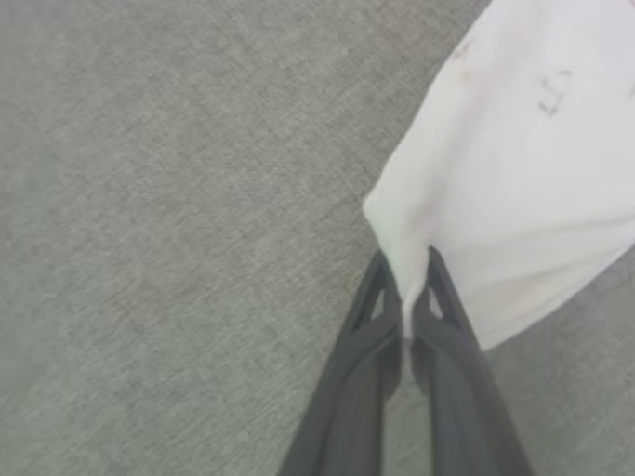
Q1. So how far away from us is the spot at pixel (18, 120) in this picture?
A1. 7.5 in

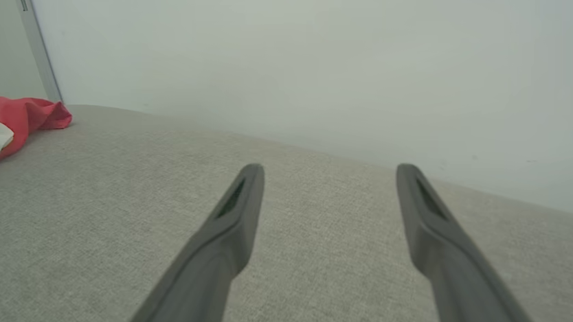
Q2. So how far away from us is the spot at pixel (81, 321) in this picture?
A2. 7.6 in

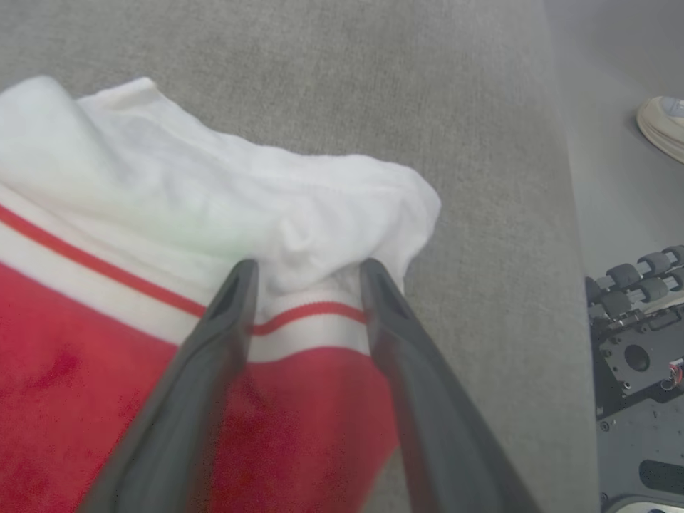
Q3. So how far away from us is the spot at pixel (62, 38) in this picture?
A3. 5.5 in

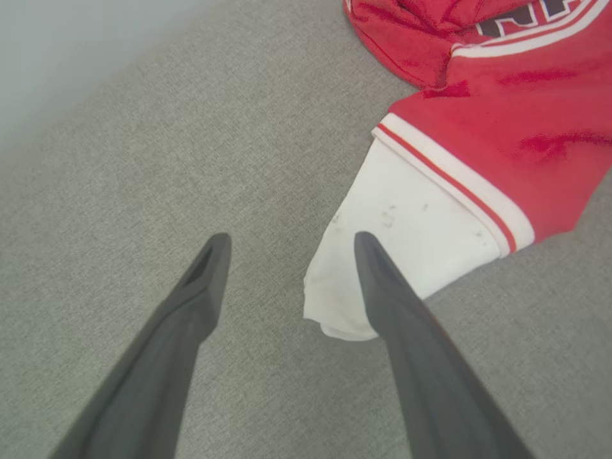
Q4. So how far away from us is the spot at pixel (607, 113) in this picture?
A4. 6.6 in

